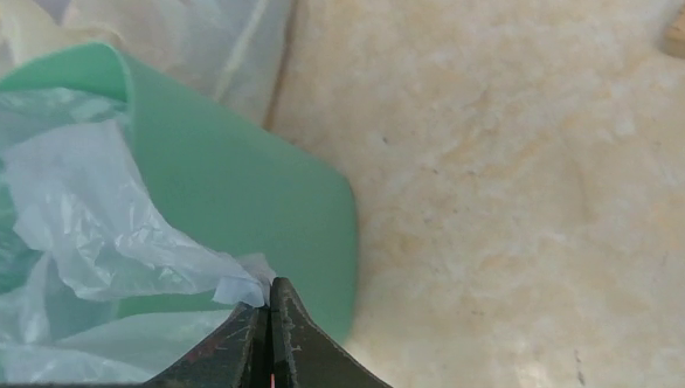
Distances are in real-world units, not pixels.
The vector from the spot at pixel (579, 14) to the spot at pixel (445, 23) has a length of 4.0 inches.
The spot at pixel (392, 378) sits 16.4 inches from the camera.
The real-world distance between the spot at pixel (130, 1) and the spot at pixel (336, 201) is approximately 11.0 inches.
Relative to the spot at pixel (201, 192), the spot at pixel (445, 23) is further back by 7.2 inches.
The range from the camera to the spot at pixel (130, 1) is 18.6 inches.
In camera coordinates, the spot at pixel (255, 132) has a depth of 13.4 inches.
From the viewpoint of this photo, the spot at pixel (579, 14) is 15.8 inches away.
